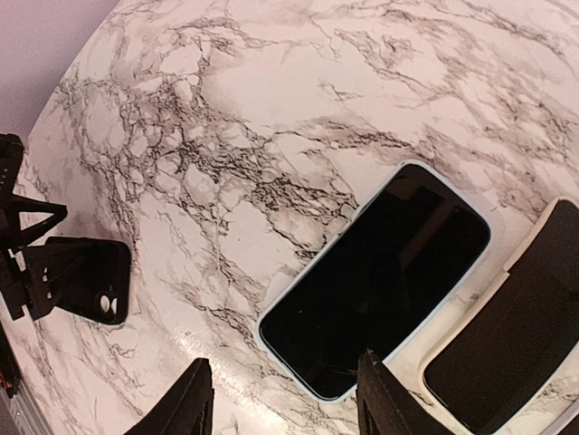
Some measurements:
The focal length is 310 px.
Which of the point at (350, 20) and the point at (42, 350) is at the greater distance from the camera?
The point at (42, 350)
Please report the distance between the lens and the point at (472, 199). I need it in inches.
About 6.8 inches
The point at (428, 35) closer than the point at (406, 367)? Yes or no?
No
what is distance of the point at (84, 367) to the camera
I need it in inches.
About 9.8 inches
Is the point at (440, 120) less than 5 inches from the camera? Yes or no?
No
